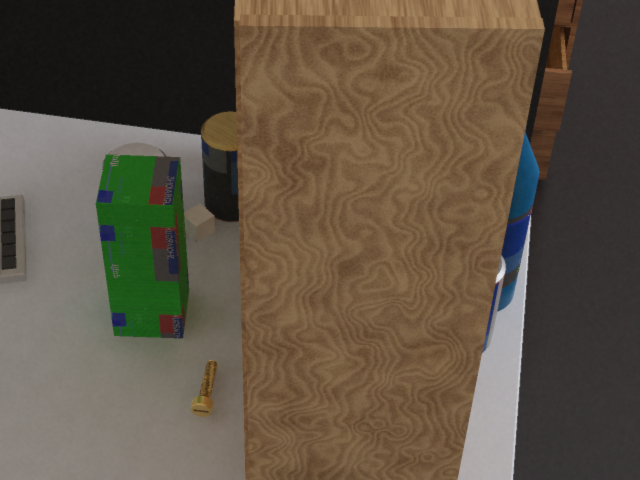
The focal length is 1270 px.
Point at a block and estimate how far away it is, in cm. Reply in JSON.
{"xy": [199, 222], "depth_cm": 146.5}
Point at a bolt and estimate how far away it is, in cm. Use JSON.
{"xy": [203, 399], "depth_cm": 129.7}
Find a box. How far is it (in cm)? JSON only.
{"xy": [144, 245], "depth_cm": 127.5}
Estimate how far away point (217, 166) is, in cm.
143.8
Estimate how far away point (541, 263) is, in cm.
253.7
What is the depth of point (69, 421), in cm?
130.1
